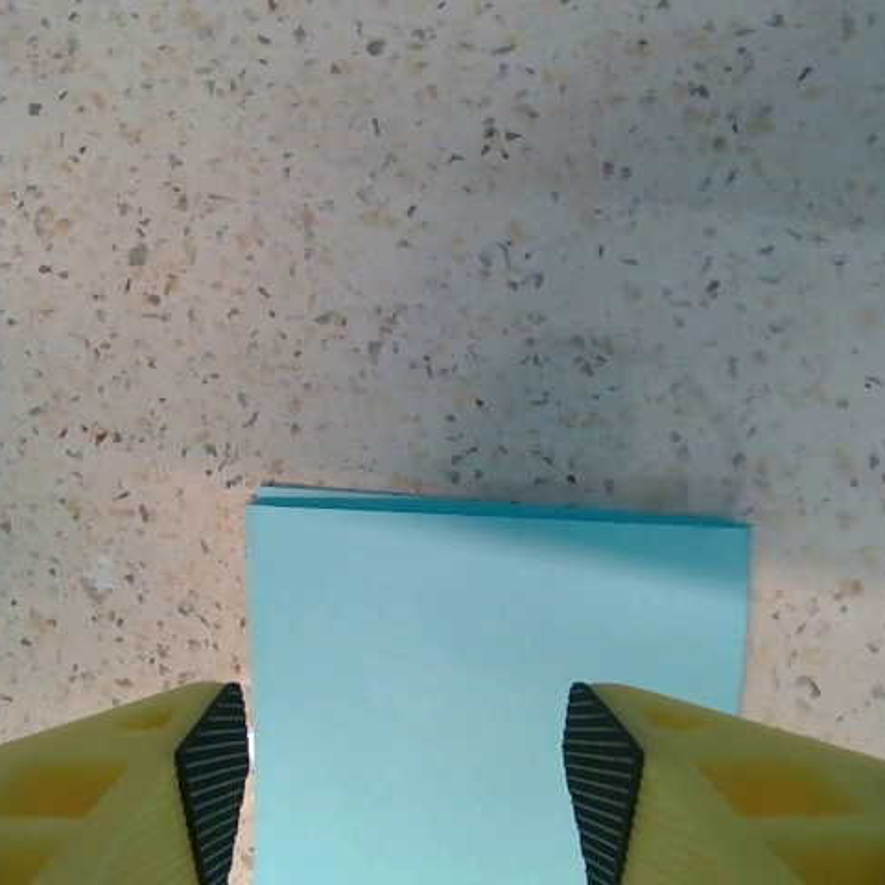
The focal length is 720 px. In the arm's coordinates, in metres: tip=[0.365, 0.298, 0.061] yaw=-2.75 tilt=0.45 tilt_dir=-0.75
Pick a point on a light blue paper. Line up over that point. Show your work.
Light blue paper: pixel (426, 631)
Spot straight below the gripper: (455, 610)
Gap right in the picture ≈ -0.006 m
Gap up in the picture ≈ -0.004 m
Picture right, in the arm's axes = (cos(yaw), sin(yaw)) = (cos(-2.75), sin(-2.75)) = (-0.924, -0.382)
Picture up, in the arm's axes = (-sin(yaw), cos(yaw)) = (0.382, -0.924)
Move = gap right × picture right + gap up × picture up = -0.006 × (-0.924, -0.382) + (-0.004) × (0.382, -0.924) = (0.004, 0.006) m
Target = tip + move = (0.365, 0.298) + (0.004, 0.006) = (0.369, 0.304) m
Length of the move = √(0.004² + 0.006²) = 0.007 m
Lined up before the move (within 0.02 m)? 0.007 < 0.02, so yes
